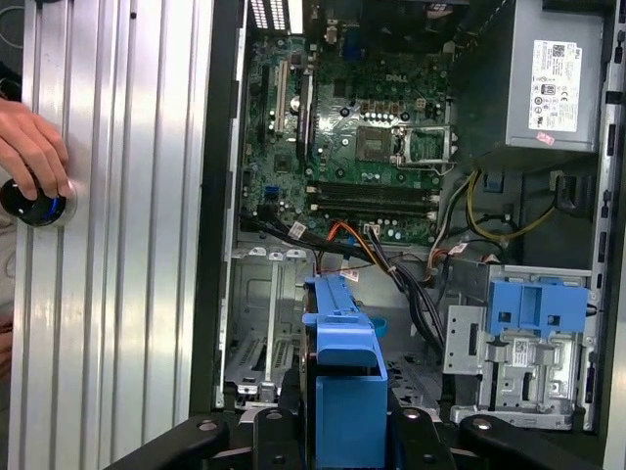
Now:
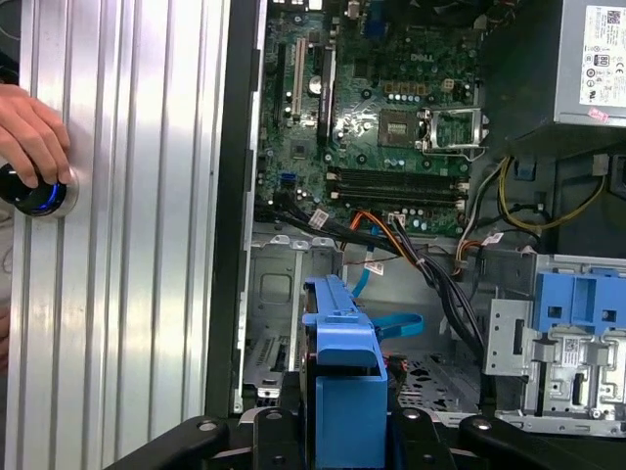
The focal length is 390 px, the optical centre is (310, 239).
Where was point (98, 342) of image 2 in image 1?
[95, 343]
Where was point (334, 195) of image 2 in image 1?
[313, 207]
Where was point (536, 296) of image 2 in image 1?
[489, 302]
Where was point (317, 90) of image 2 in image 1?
[297, 110]
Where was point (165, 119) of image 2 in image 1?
[158, 135]
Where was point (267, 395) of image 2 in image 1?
[246, 391]
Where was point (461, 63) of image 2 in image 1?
[432, 83]
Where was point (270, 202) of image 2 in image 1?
[255, 213]
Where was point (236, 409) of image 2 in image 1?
[218, 404]
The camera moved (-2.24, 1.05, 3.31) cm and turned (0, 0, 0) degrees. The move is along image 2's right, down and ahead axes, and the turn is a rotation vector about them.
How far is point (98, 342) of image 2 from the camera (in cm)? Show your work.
In image 1: (95, 343)
Lens distortion: small
With the camera's turn undone = (95, 343) rotated by (0, 0, 0) degrees = (95, 343)
Disparity in x = 95 − 98 = -3 px, too small to triangulate
Estimated depth ≈ 46.5 cm
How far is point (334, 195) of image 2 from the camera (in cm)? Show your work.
In image 1: (313, 207)
Lens distortion: small
With the camera's turn undone = (313, 207) rotated by (0, 0, 0) degrees = (313, 207)
Disparity in x = 313 − 334 = -21 px
Pixels from centre = 313 − 310 = 3 px
Depth = (focal length × move right − pixels from centre × move ahead) / disparity = (390 × (-2.24) − 3 × 3.31) / (-21) = (-873.6 − 9.93) / (-21) = -883.53 / (-21) = 42.1 cm
